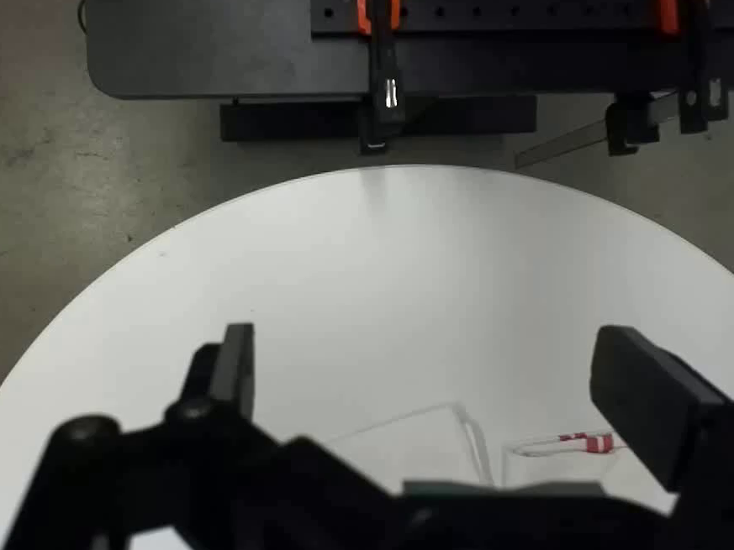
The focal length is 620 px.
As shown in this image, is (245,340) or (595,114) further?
(595,114)

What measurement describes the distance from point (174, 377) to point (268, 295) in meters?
0.12

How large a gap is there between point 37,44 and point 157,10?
97.3 cm

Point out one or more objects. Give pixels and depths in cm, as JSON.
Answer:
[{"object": "white round tabletop", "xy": [439, 253], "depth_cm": 56.5}]

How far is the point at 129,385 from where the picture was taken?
547mm

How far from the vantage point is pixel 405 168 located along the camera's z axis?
1.827 feet

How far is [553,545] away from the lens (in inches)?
3.52

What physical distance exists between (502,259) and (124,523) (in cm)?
50.3

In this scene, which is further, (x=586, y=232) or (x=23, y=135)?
(x=23, y=135)

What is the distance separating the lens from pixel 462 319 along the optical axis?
570mm

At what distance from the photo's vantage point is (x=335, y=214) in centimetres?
55.4

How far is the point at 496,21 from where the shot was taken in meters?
0.47

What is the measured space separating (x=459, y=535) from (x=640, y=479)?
572 mm

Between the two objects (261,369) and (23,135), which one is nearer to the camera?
(261,369)

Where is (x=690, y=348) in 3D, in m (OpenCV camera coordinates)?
(0.291, 0.067, 0.590)

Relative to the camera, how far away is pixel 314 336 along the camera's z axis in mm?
558

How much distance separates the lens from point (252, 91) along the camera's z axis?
1.537ft

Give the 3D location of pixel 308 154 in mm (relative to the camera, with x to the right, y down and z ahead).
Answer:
(-123, -255, 1295)
